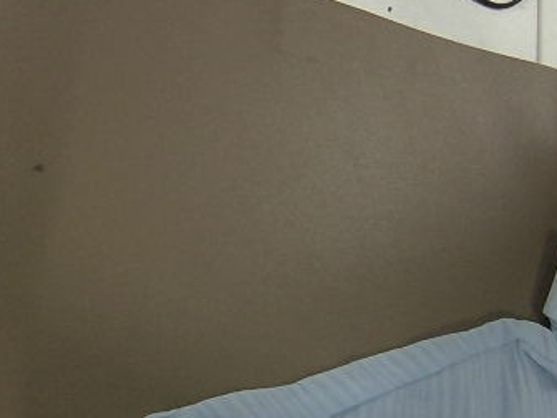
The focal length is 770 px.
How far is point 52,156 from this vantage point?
27.4 centimetres

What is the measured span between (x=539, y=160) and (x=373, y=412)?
14.3cm

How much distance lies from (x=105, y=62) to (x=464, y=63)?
16.4cm

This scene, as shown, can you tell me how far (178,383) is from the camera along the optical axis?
26.2 cm

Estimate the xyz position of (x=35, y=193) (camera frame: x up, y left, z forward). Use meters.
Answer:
(0.006, 0.086, 0.266)

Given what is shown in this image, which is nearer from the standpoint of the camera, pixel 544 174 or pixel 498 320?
pixel 498 320

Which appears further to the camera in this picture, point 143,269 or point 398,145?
point 398,145

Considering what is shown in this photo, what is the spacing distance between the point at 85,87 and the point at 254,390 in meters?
0.129

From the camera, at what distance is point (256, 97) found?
315 mm

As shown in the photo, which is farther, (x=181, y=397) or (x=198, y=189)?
(x=198, y=189)

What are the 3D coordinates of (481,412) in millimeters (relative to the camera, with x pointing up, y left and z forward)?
(-77, -76, 301)

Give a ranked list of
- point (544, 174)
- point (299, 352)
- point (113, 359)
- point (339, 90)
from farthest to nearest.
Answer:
point (544, 174) → point (339, 90) → point (299, 352) → point (113, 359)

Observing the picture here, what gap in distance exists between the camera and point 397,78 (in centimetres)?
34.5

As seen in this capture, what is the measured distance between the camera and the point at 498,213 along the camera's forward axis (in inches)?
13.34

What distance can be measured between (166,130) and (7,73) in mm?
63

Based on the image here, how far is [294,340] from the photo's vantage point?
284 millimetres

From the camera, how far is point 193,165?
29.4 cm

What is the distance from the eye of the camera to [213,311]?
0.276 m

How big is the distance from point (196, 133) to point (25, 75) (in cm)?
6.8

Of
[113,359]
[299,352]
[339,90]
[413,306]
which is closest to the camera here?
[113,359]

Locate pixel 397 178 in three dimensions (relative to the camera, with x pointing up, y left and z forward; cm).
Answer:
(1.3, -4.8, 32.6)

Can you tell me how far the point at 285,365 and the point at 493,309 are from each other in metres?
0.094

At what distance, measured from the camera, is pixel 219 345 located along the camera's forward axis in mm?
273
